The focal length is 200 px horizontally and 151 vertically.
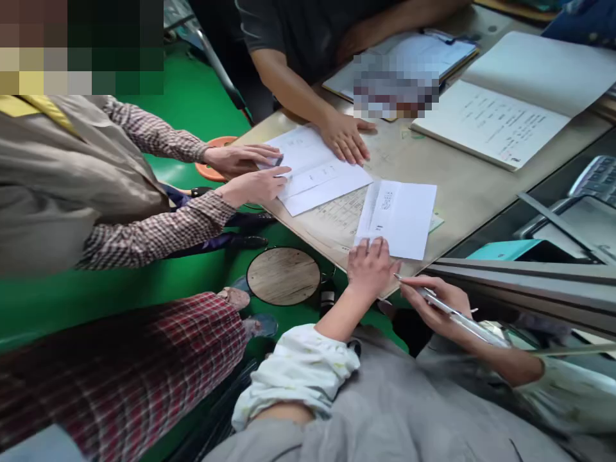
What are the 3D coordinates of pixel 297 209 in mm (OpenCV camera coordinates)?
(-23, -65, 463)

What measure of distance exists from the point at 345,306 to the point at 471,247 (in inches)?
11.96

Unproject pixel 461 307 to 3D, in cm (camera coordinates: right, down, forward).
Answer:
(18.7, 12.4, 23.9)

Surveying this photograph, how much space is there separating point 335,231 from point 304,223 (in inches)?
2.92

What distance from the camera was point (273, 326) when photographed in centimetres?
110.5

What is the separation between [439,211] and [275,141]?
1.428 ft

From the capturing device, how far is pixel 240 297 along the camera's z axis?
1.10m

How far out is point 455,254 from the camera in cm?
40.5

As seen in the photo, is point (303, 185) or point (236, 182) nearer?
point (236, 182)

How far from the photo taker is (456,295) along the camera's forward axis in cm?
24.3

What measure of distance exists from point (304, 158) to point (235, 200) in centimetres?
21.3

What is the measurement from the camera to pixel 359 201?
44.7 cm

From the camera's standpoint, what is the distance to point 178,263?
130.4 centimetres

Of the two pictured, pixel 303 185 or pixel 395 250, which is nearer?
pixel 395 250

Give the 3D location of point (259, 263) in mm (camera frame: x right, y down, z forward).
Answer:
(-178, 159, 765)

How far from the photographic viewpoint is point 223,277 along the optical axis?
1262mm

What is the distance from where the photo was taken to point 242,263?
47.20 inches

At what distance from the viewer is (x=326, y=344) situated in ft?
0.98

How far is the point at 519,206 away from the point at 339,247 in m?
0.38

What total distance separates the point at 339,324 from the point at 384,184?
1.219 feet
